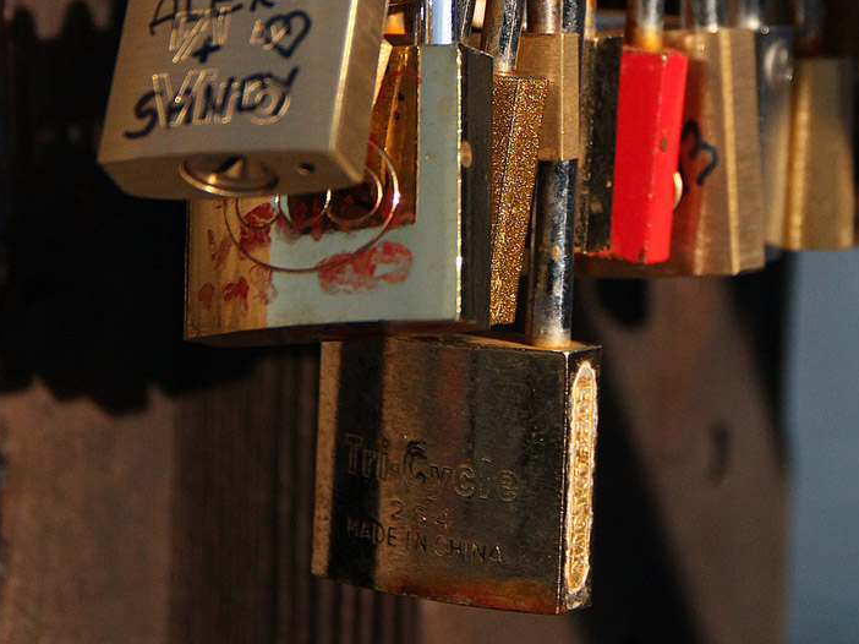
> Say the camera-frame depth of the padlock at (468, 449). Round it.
0.30 metres.
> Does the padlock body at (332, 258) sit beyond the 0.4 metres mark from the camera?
No.
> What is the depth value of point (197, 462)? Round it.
0.41 metres.
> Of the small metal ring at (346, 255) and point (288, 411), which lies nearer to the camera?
The small metal ring at (346, 255).
